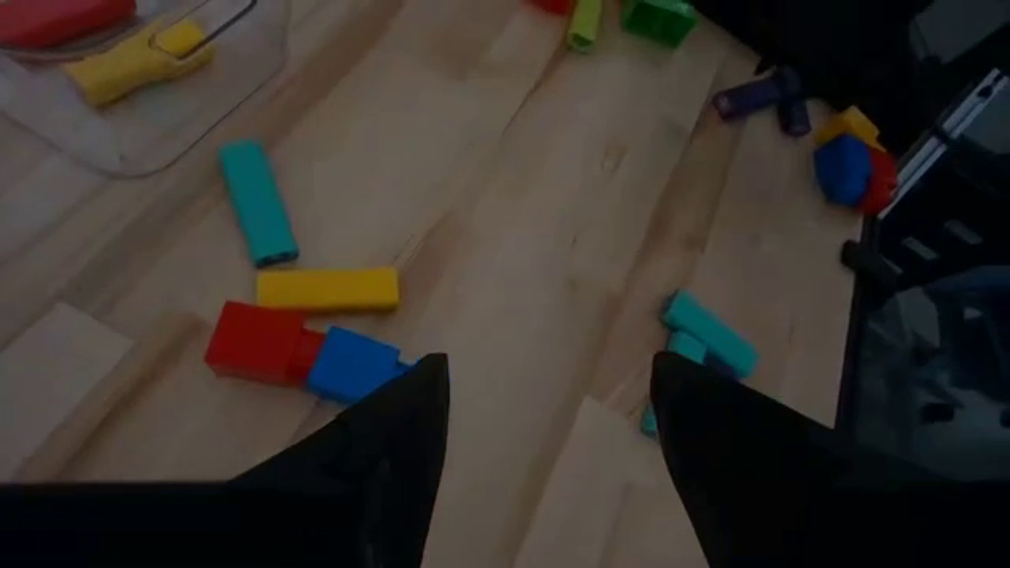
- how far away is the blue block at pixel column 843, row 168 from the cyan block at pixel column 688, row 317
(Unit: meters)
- 0.254 m.
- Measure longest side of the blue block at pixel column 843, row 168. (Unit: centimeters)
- 6.7 cm.
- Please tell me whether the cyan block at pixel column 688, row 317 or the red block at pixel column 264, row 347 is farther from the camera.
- The cyan block.
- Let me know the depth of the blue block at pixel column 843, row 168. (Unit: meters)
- 0.474 m.
